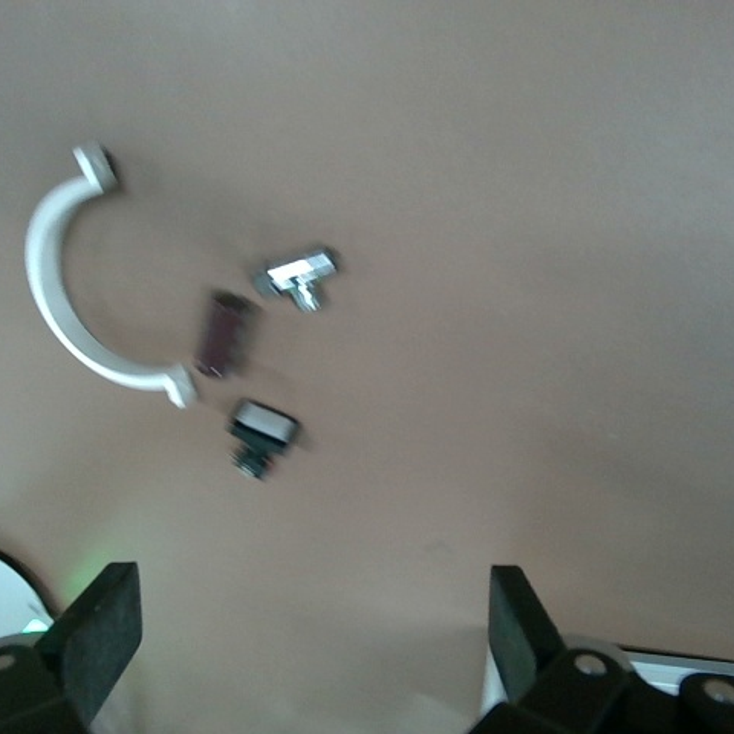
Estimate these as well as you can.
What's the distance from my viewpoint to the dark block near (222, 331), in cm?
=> 44.0 centimeters.
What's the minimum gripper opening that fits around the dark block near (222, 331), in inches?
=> 1.5 inches.
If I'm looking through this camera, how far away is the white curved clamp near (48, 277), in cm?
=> 45.7 centimeters.
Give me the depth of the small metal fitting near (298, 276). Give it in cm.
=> 41.3 centimeters.
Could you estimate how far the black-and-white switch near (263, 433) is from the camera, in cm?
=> 46.4 centimeters.
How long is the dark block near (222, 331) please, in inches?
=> 2.5 inches.
